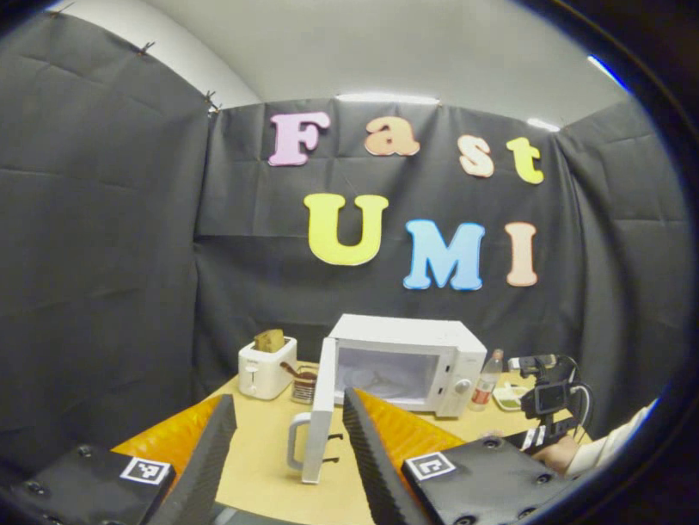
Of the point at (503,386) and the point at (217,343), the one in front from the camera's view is the point at (503,386).
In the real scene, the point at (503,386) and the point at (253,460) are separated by 35.2 inches, point to point.
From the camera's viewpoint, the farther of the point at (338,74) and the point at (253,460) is the point at (338,74).
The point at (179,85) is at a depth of 33.5 inches.
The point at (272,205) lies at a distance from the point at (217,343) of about 29.2 inches.
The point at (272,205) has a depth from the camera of 45.3 inches.
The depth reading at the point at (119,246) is 25.6 inches.
